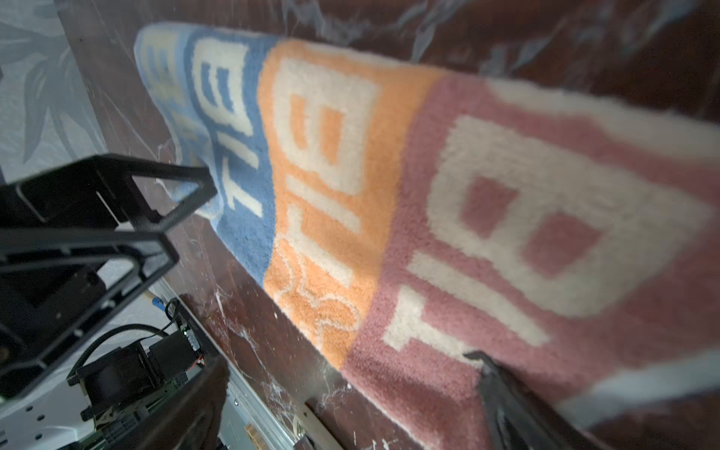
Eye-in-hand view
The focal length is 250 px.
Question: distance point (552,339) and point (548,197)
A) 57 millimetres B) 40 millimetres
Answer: B)

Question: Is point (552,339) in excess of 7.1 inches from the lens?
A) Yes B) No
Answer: B)

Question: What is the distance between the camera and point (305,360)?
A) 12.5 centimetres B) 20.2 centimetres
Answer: B)

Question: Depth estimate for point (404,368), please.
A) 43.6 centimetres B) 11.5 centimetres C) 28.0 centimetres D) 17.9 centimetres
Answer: B)

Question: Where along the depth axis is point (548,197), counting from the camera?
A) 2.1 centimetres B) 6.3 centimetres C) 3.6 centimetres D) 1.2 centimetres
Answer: B)

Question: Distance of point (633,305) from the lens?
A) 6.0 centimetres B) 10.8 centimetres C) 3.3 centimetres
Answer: A)

